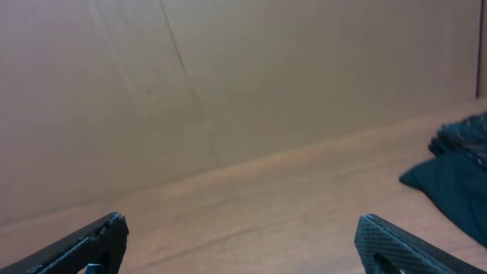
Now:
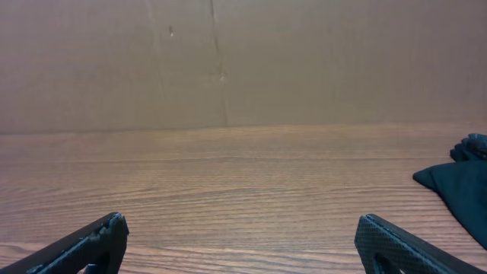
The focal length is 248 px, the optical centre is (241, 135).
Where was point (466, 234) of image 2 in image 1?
[456, 228]
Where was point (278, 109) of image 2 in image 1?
[265, 140]
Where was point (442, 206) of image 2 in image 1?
[430, 205]
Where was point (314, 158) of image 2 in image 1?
[307, 182]
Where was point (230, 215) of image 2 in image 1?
[239, 260]
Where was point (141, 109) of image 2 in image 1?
[137, 169]
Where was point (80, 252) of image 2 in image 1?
on the gripper
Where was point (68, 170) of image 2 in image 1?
hidden
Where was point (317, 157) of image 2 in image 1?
[310, 180]
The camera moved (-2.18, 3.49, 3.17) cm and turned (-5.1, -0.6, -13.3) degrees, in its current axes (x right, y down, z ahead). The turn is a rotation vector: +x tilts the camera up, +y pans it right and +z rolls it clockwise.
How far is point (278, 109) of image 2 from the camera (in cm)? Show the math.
Same point in image 1: (265, 140)
Lens distortion: small
With the camera's turn undone = (265, 140) rotated by (5.1, 0.6, 13.3) degrees = (268, 124)
Disparity in y = 124 - 109 = 15 px
Pixels from centre = 124 - 135 = -11 px
Depth = (focal length * move down - pixels from centre * move ahead) / disparity = (248 * 3.49 - (-11) * 3.17) / 15 = (865.52 - (-34.87)) / 15 = 900.39 / 15 = 60.0 cm
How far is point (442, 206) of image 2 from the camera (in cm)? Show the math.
Same point in image 1: (430, 205)
Lens distortion: small
With the camera's turn undone = (430, 205) rotated by (5.1, 0.6, 13.3) degrees = (410, 223)
Disparity in x = 410 - 442 = -32 px
Pixels from centre = 410 - 241 = 169 px
Depth = (focal length * move right - pixels from centre * move ahead) / disparity = (248 * (-2.18) - 169 * 3.17) / (-32) = (-540.64 - 535.73) / (-32) = -1076.37 / (-32) = 33.6 cm
